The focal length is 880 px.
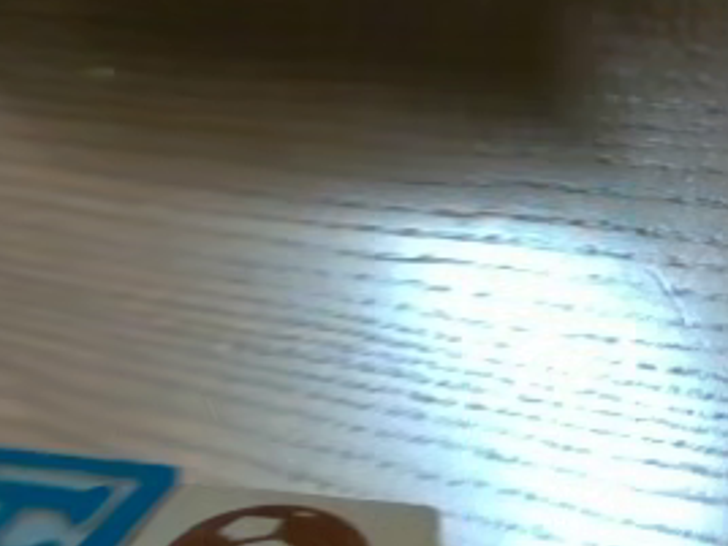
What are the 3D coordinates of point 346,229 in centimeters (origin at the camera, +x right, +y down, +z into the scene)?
(-0.3, -0.8, 16.4)

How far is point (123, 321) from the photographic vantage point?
0.193 metres

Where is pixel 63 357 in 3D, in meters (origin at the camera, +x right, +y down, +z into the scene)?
(-0.066, 0.019, 0.204)

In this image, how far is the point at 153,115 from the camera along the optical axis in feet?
0.554

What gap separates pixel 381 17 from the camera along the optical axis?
0.146 meters

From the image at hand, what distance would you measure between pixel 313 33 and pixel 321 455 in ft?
0.286

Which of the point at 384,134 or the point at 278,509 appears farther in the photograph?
the point at 384,134

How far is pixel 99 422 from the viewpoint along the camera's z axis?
0.684 feet

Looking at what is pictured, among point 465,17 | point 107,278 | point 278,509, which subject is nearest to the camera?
point 278,509

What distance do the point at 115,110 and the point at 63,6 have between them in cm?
2.0

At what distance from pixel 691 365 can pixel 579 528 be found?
4.5 cm

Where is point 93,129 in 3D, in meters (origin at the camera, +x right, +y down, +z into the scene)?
(-0.051, -0.027, 0.175)

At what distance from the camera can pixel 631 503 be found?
16.6 centimetres

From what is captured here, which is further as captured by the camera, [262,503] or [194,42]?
[194,42]

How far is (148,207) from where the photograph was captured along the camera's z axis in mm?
178

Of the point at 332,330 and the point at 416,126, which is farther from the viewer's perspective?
the point at 332,330

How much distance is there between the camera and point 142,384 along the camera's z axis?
0.199 metres

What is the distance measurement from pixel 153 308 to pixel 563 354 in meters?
0.086

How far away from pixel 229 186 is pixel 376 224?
29mm

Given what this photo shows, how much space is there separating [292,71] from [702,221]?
0.074 metres

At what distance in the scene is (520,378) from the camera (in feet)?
0.537

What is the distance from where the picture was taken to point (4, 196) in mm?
190

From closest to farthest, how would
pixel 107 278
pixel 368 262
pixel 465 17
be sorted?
pixel 465 17, pixel 368 262, pixel 107 278
